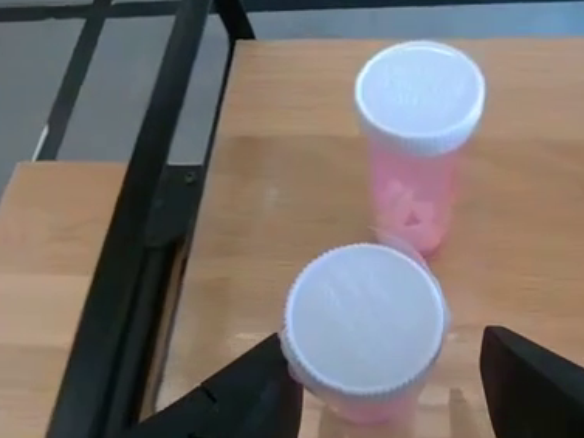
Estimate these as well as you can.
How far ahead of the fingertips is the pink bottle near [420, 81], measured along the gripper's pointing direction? 1.9 centimetres
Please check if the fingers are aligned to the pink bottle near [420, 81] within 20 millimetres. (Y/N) N
